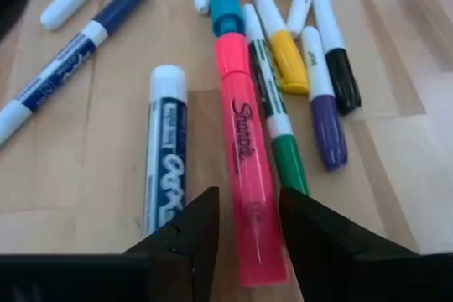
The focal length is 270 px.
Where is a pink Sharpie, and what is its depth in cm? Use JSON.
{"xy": [260, 242], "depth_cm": 9.9}
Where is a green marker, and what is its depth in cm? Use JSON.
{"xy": [288, 159], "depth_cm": 12.0}
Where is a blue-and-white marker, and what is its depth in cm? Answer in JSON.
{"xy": [8, 120], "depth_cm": 12.7}
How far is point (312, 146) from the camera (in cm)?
13.3
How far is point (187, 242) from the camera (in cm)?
6.3
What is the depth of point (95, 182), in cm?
12.4
